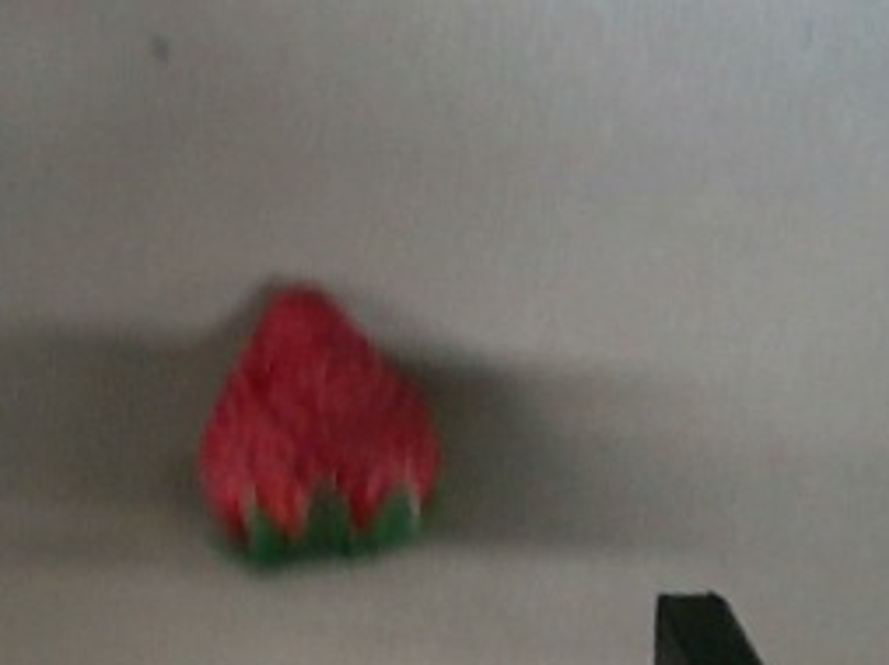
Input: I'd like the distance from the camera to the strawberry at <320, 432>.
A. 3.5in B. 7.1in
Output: B
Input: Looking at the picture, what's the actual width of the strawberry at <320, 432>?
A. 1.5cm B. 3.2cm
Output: B
